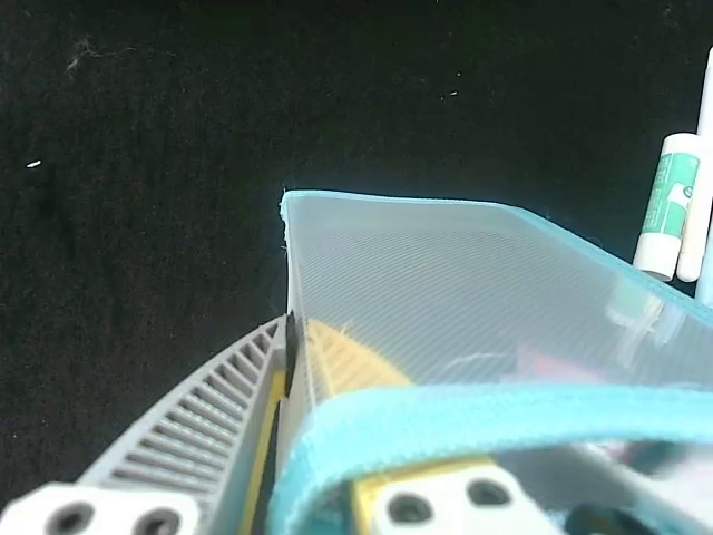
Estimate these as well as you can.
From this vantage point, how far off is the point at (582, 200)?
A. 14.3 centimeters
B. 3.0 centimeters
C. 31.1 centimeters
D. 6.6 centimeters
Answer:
C
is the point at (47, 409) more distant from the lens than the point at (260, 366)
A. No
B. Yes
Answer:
B
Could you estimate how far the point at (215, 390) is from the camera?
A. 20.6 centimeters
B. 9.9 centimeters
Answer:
B
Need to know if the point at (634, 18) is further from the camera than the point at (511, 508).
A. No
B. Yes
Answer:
B
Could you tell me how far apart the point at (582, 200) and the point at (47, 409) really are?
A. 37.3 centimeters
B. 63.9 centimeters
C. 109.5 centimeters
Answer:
A
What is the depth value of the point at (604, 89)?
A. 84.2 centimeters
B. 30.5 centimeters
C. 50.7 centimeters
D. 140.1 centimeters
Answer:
B
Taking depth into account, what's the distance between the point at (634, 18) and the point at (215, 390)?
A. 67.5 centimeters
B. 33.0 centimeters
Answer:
B
